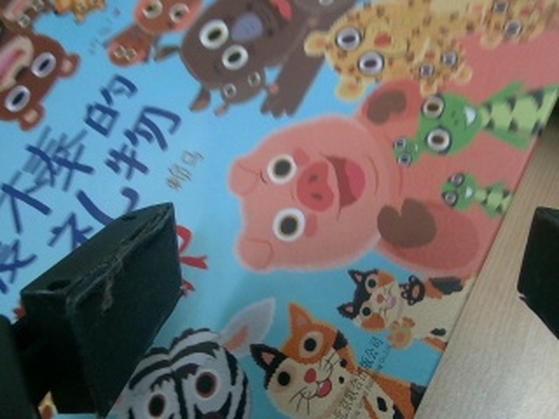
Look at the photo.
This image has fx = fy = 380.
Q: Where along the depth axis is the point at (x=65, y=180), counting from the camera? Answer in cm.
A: Around 14.8 centimetres.
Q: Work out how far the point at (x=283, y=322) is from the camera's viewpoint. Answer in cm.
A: Around 9.8 centimetres.
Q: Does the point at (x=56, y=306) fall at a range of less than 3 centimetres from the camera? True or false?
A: false
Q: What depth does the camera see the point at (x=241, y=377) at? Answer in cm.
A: About 9.7 centimetres from the camera.
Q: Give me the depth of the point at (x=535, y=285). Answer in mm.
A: Estimated at 85 millimetres.
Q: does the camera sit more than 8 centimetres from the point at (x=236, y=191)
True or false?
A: true
